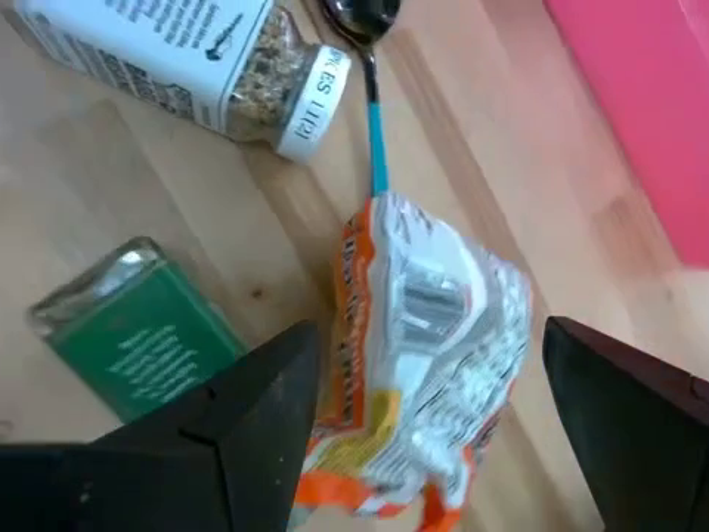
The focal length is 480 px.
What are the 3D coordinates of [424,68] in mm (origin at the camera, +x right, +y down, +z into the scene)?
(34, -95, 228)

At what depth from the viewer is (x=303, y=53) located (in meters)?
0.172

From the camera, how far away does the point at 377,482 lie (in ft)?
0.484

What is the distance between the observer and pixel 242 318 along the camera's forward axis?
8.10 inches

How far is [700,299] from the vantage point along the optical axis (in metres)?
0.274

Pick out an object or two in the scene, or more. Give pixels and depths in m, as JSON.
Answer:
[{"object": "blue handle", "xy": [378, 151], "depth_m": 0.217}, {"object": "small green jar", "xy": [126, 348], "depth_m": 0.155}, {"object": "orange-and-white noodle packet", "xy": [423, 362], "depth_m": 0.147}, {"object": "white-labelled spice jar", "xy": [185, 67], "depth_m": 0.160}, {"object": "wooden table", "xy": [622, 309], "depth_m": 0.258}]

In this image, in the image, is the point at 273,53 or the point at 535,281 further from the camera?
the point at 535,281

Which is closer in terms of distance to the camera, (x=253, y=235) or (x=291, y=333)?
(x=291, y=333)

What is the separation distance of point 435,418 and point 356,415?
0.031 metres

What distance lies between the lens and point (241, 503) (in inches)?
2.63

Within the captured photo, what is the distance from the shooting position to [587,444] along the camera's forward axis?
0.085 meters

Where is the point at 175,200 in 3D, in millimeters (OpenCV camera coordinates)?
(-71, -26, 200)

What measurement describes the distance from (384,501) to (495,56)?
0.690ft

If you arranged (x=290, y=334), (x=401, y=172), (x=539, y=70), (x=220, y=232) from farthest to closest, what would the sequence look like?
(x=539, y=70), (x=401, y=172), (x=220, y=232), (x=290, y=334)

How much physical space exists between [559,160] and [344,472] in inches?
7.61

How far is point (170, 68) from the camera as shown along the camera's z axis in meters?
0.160

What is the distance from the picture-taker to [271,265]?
0.209 meters

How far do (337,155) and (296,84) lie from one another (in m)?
0.050
